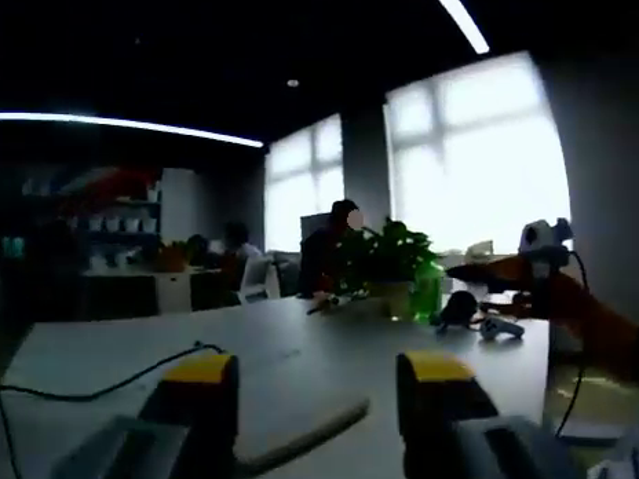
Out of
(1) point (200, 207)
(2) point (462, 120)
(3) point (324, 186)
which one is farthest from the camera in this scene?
(1) point (200, 207)

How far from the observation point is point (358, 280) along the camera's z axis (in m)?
1.100

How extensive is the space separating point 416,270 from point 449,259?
4.521 ft

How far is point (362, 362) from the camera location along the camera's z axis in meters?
0.607

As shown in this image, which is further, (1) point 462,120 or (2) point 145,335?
(1) point 462,120

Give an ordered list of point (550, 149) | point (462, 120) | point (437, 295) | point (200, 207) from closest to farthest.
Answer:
point (437, 295)
point (550, 149)
point (462, 120)
point (200, 207)

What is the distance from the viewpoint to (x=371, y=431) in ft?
1.124

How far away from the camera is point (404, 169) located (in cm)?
287.5

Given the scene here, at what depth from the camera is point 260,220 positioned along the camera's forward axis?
475.1 centimetres

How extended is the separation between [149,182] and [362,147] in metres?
3.770

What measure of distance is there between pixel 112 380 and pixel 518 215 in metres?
2.691

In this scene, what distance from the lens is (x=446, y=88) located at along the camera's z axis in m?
2.419

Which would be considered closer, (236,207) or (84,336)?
(84,336)

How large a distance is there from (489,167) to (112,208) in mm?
5307

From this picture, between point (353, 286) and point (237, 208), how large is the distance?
181.31 inches

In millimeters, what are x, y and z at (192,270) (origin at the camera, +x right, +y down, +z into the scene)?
(-1356, 336, 2857)

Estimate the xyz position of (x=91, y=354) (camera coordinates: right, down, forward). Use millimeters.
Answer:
(-575, 296, 515)

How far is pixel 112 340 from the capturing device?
2.099 feet

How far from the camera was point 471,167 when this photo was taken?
2326 millimetres

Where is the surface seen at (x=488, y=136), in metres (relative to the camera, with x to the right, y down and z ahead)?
(1.531, -0.919, 2.171)

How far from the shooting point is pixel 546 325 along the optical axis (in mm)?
646

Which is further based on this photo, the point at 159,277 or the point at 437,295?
the point at 159,277

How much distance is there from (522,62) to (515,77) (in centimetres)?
18.7
